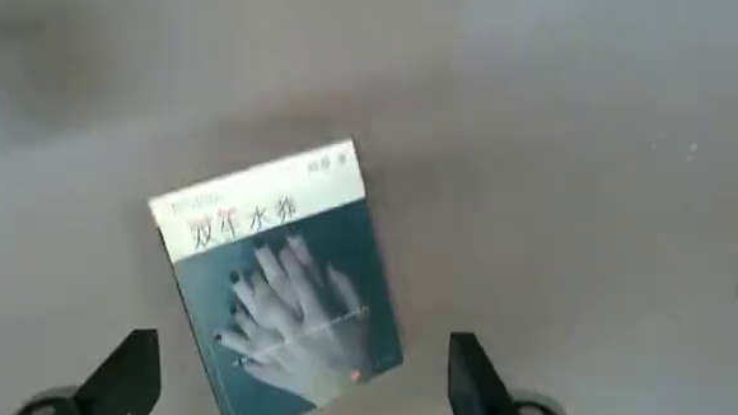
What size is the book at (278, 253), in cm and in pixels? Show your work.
True size ~ 21.2 cm
Endpoints: (249, 168), (328, 401)
Size in the image = sqrt((328 - 249)**2 + (401 - 168)**2) = 246 px
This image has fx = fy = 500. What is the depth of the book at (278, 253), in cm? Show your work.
Distance = focal length * true size / size in the image = 500 * 21.2 / 246 = 43.1 cm
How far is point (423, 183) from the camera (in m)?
0.443
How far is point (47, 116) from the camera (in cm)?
37.1
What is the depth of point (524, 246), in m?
0.472
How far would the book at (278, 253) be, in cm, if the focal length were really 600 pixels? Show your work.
Distance = focal length * true size / size in the image = 600 * 21.2 / 246 = 51.7 cm
